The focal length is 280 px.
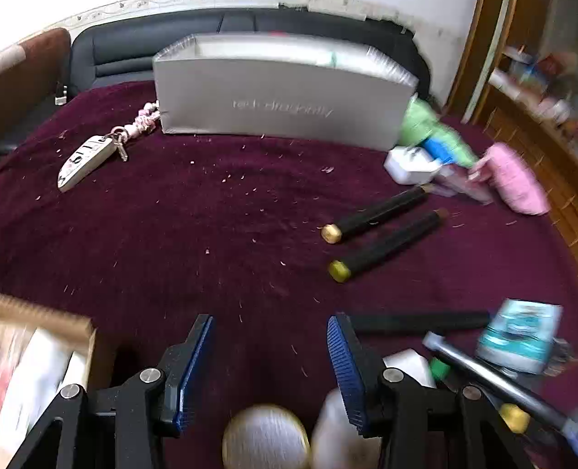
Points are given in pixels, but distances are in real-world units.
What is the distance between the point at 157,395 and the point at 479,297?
0.26m

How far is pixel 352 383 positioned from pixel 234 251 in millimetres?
149

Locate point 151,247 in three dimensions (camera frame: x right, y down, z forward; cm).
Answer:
(-10.7, 0.9, 19.9)

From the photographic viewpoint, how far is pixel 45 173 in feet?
0.79

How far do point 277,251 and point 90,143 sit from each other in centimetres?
25.3

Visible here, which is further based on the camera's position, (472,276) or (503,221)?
(503,221)

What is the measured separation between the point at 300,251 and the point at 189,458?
0.541 ft

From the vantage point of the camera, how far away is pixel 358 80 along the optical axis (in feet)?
0.85

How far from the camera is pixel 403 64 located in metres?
1.11

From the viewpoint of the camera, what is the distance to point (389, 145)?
326 mm

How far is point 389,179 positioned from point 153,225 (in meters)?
0.25

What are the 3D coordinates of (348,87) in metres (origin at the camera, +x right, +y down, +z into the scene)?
(0.066, -0.159, 0.267)

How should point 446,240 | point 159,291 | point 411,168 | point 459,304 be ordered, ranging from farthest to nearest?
point 411,168 > point 446,240 > point 459,304 > point 159,291

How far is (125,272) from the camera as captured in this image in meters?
0.18

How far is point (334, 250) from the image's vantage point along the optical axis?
0.723 feet

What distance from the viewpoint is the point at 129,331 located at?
15.3cm

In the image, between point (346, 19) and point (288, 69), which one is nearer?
point (288, 69)

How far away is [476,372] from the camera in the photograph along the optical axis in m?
0.14

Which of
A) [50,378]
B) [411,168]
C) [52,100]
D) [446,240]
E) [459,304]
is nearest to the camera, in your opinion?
[50,378]

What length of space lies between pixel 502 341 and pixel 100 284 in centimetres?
30.6

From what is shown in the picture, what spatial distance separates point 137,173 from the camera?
25.4 centimetres

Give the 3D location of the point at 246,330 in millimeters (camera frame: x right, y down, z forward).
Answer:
(-27, 61, 169)
